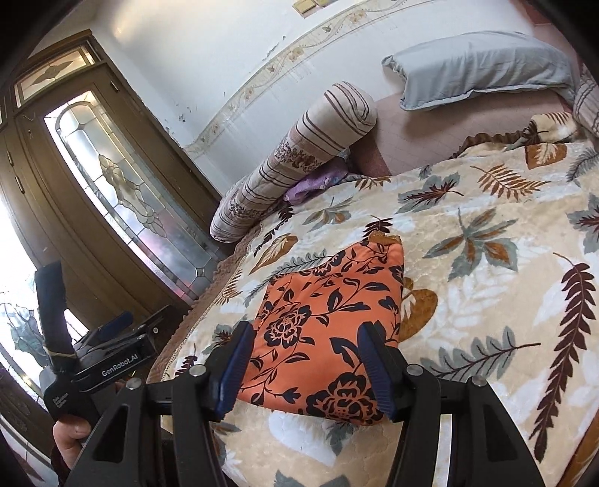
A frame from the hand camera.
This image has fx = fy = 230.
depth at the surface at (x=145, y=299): 85.6 cm.
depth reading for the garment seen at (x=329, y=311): 28.0 cm.
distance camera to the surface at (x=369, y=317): 24.1 cm.
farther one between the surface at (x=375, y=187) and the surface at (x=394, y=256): The surface at (x=375, y=187).
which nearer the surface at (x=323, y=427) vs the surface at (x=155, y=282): The surface at (x=323, y=427).
